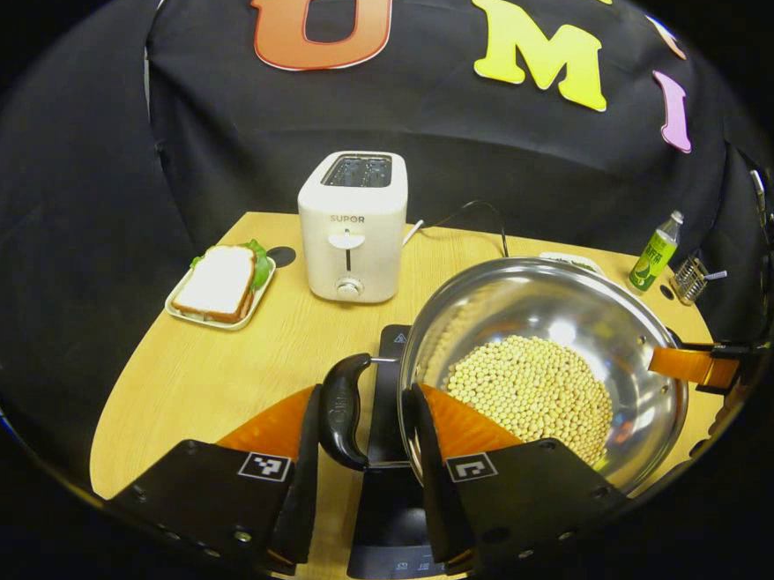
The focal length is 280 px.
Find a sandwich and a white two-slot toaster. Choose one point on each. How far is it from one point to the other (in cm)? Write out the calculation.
Sandwich: at (219, 281), depth ≈ 31.5 cm
White two-slot toaster: at (352, 225), depth ≈ 27.9 cm
Difference across the image ≈ 18.4 cm
Depth difference = 31.5 - 27.9 = 3.6 cm
Straight-line distance = √(difference across the image² + depth difference²) = √(18.4² + 3.6²) = 18.7 cm
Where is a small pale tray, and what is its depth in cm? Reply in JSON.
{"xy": [222, 325], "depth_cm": 29.0}
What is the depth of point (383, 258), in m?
0.310
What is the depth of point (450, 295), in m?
0.190
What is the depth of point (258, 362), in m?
0.272
